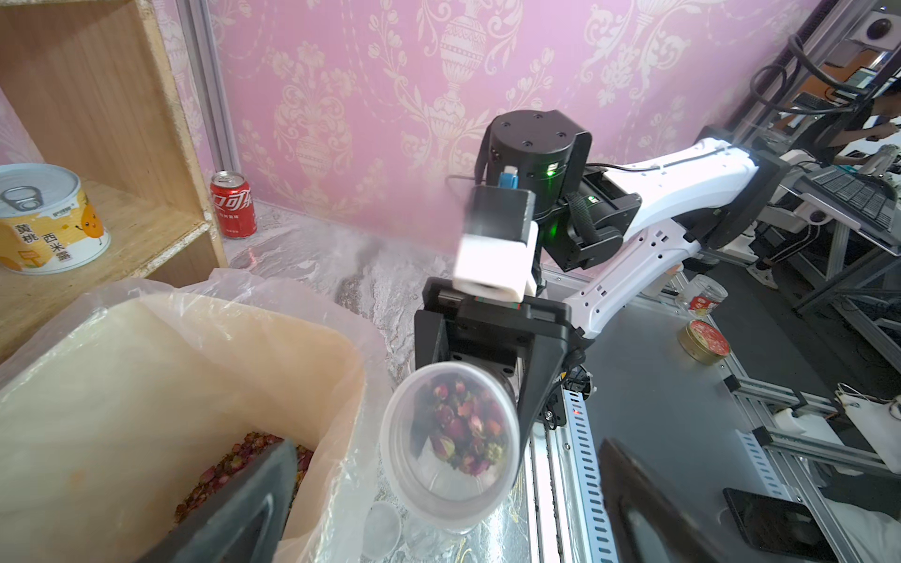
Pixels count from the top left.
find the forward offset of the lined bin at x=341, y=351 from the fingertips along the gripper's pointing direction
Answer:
14.7 cm
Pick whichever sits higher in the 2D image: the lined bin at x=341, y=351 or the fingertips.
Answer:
The lined bin at x=341, y=351
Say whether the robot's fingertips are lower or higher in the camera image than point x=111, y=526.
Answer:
Higher
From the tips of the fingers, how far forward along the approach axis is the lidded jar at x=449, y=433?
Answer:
2.5 cm
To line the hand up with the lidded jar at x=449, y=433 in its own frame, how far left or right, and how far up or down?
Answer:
Right 0.1 cm; down 2.3 cm
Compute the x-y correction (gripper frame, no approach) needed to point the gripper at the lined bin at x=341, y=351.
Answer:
Left 8.8 cm; down 8.3 cm
